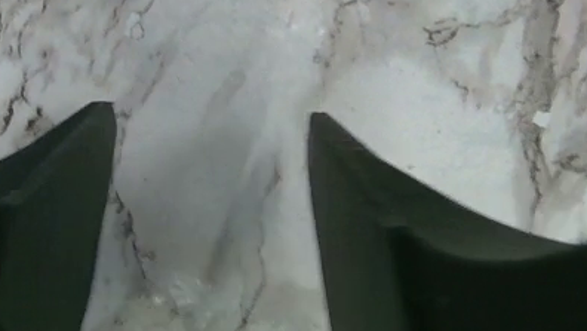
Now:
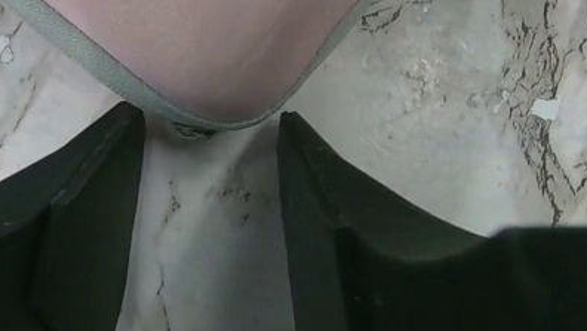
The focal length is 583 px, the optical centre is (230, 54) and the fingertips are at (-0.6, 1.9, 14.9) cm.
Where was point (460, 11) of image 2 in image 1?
[496, 36]
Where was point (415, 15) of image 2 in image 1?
[466, 36]
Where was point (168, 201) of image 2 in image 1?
[271, 175]
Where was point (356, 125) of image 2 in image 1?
[417, 120]
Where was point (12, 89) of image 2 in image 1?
[141, 64]
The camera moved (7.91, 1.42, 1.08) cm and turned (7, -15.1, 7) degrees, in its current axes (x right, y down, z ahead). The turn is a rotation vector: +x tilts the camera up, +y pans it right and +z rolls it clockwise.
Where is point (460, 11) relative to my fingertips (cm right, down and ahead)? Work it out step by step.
Same point in image 1: (496, 36)
Lens distortion: small
With the camera's turn undone = (496, 36) rotated by (-7, 15.1, -7) degrees = (712, 62)
Disparity in x = 712 - 460 = 252 px
Pixels from centre = 712 - 230 = 482 px
Depth = (focal length * move right - pixels from centre * move ahead) / disparity = (583 * 7.91 - 482 * 1.08) / 252 = (4611.53 - 520.56) / 252 = 4090.97 / 252 = 16.2 cm
Right of the camera = (x - centre x) * depth / focal length = (460 - 230) * 16.2 / 583 = 6.4 cm
Down from the camera = (y - centre y) * depth / focal length = (11 - 54) * 16.2 / 583 = -1.2 cm
From the fingertips = (right, down, depth) - fingertips = (6.4, -1.2, 16.2) - (-0.6, 1.9, 14.9) = (7.0, -3.1, 1.3) cm
Between the fingers? no
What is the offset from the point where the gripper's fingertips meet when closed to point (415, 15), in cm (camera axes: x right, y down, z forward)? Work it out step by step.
Same point in image 1: (466, 36)
Lens distortion: small
With the camera's turn undone = (466, 36) rotated by (-7, 15.1, -7) degrees = (671, 67)
Disparity in x = 671 - 415 = 256 px
Pixels from centre = 671 - 230 = 441 px
Depth = (focal length * move right - pixels from centre * move ahead) / disparity = (583 * 7.91 - 441 * 1.08) / 256 = (4611.53 - 476.28) / 256 = 4135.25 / 256 = 16.2 cm
Right of the camera = (x - centre x) * depth / focal length = (415 - 230) * 16.2 / 583 = 5.1 cm
Down from the camera = (y - centre y) * depth / focal length = (15 - 54) * 16.2 / 583 = -1.1 cm
From the fingertips = (right, down, depth) - fingertips = (5.1, -1.1, 16.2) - (-0.6, 1.9, 14.9) = (5.7, -3.0, 1.3) cm
Between the fingers? no
